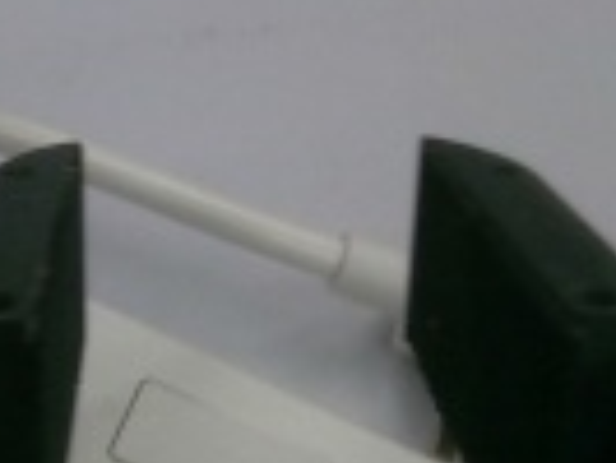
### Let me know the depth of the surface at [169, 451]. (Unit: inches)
5.3 in.

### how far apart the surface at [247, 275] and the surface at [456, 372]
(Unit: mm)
About 98 mm.

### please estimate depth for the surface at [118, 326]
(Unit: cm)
The surface at [118, 326] sits about 14.6 cm away.

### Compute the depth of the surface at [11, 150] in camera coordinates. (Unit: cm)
Maybe 16.5 cm.

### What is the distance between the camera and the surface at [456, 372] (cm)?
Roughly 9.8 cm from the viewpoint.

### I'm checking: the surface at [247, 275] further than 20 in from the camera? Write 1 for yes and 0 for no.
0

